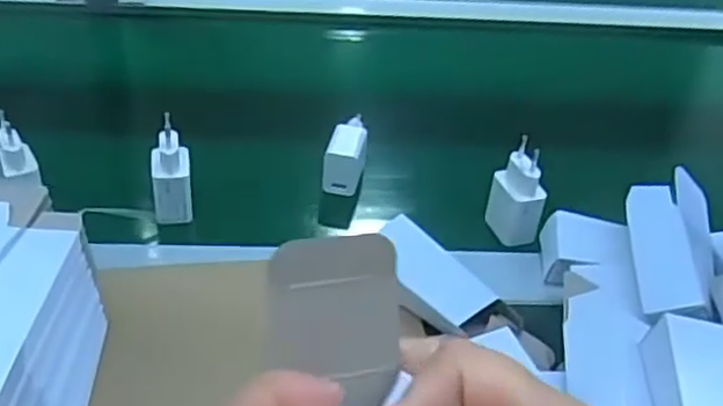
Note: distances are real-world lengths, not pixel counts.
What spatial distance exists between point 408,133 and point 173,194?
4.976 ft

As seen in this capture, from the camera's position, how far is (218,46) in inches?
34.08

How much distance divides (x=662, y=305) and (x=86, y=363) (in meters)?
0.33

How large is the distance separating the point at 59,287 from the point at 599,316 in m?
0.30

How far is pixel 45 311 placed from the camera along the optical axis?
1.280 feet

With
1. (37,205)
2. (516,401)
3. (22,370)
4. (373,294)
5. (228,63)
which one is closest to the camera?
(516,401)

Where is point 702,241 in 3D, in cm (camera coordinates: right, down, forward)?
(22.9, 2.6, 53.6)

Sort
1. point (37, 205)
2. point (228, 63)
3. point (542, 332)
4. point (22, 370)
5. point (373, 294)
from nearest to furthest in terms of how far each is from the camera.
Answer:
1. point (373, 294)
2. point (22, 370)
3. point (37, 205)
4. point (542, 332)
5. point (228, 63)

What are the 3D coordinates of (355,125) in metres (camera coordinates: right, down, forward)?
(-0.006, -0.064, 0.652)

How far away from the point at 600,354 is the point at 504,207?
0.19m

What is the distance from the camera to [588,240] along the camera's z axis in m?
0.53

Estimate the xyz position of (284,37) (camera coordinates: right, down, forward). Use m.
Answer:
(-0.087, -0.186, 0.879)

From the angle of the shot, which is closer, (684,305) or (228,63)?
(684,305)

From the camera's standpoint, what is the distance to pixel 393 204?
2.11 m

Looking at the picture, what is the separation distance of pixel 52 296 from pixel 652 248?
1.176 ft

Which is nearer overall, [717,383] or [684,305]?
[717,383]

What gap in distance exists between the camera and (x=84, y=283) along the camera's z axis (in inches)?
17.22

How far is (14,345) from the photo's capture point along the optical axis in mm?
359

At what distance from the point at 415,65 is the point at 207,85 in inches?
46.46

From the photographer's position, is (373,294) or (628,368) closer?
(373,294)

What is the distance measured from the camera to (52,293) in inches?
15.69

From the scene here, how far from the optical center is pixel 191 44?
0.86 metres

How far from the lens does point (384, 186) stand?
213.2 cm
